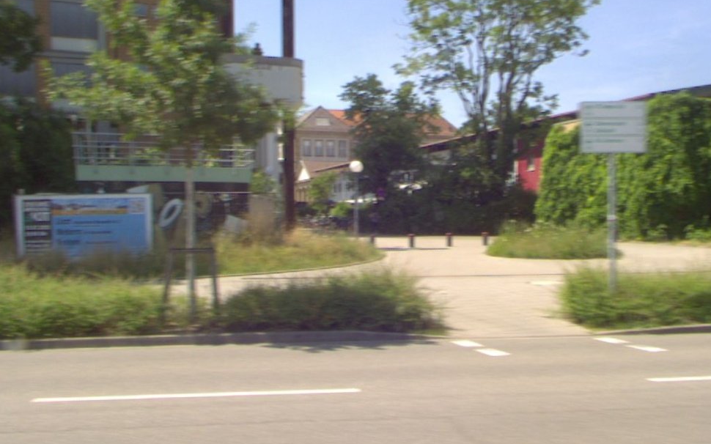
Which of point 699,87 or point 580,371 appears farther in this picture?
point 699,87

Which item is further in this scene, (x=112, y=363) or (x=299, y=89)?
(x=299, y=89)

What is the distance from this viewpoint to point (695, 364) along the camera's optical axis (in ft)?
26.7

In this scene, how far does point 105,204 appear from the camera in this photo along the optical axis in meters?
19.2

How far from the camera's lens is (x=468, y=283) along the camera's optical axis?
1595 centimetres

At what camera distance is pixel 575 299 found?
11228 mm

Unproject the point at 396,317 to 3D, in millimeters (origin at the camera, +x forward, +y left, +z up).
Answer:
(10362, -603, -1335)

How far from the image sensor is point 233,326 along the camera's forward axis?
33.7 ft

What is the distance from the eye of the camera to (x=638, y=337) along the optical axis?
10.3 metres

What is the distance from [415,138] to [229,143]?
37593mm

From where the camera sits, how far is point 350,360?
8586mm

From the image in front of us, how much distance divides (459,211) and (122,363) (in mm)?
36105

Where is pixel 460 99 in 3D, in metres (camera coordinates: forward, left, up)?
(44.16, -6.46, 7.24)

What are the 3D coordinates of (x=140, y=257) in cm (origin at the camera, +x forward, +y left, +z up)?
(1788, 529, -84)

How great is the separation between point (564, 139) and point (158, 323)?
28.7m

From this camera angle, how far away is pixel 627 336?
10346 mm

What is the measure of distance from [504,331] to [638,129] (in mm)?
3649

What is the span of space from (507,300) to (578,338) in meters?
3.43

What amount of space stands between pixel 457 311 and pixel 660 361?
435 cm

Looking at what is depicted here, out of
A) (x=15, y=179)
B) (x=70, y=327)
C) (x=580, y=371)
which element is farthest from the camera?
(x=15, y=179)

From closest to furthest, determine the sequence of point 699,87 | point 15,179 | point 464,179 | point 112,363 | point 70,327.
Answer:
point 112,363
point 70,327
point 15,179
point 464,179
point 699,87

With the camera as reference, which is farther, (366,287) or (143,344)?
(366,287)

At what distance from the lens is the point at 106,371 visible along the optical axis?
8.03 m
